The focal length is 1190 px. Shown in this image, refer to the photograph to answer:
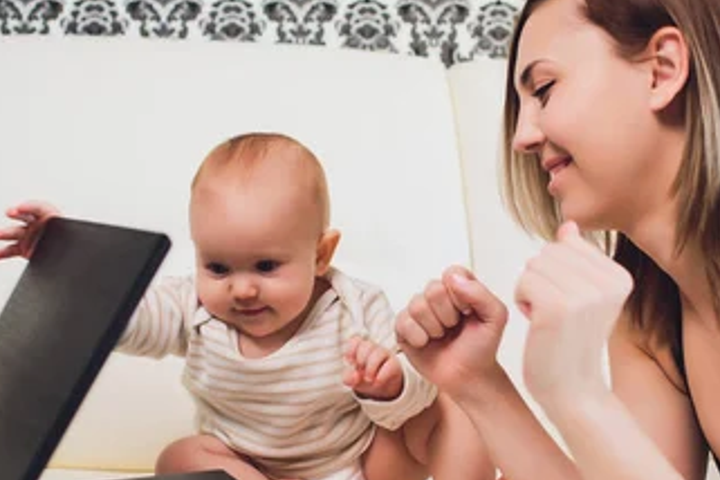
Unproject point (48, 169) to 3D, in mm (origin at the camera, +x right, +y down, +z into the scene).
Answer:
(-404, -92, 1571)

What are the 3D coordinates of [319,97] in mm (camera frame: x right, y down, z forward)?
(-56, -199, 1670)

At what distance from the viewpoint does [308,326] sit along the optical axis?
1454mm

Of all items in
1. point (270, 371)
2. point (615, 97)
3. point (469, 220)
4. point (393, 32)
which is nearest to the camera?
point (615, 97)

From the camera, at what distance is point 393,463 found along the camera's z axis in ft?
4.74

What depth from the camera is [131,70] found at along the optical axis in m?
1.66

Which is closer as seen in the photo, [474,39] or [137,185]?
[137,185]

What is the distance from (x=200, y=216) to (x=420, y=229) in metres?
0.36

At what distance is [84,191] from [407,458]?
54cm

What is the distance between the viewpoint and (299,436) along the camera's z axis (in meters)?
1.45

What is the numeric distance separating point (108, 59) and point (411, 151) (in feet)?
1.44

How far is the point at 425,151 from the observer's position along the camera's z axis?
5.52ft

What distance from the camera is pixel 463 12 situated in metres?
2.06

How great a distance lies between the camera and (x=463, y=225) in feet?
5.45

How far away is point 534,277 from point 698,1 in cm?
38

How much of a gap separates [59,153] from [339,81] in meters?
0.40

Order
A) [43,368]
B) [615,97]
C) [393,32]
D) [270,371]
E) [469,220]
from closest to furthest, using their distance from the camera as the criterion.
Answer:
[43,368] → [615,97] → [270,371] → [469,220] → [393,32]

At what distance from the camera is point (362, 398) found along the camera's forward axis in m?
1.35

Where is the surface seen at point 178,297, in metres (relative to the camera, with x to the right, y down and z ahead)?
(-0.22, 0.07, 1.46)

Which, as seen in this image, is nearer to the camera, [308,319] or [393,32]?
[308,319]

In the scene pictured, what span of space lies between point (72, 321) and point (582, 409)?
0.37 m

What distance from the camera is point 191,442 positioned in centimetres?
145

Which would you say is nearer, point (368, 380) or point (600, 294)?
point (600, 294)
